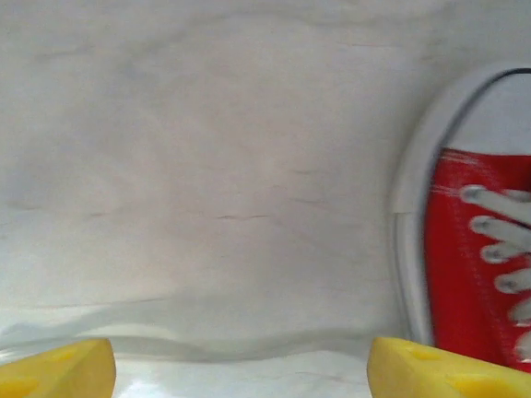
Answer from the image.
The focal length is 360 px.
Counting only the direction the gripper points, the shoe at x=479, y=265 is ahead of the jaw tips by 8.6 centimetres.
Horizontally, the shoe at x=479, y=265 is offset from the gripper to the right.
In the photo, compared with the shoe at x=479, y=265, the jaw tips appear lower.
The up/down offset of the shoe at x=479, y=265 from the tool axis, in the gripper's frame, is 2.9 centimetres down.
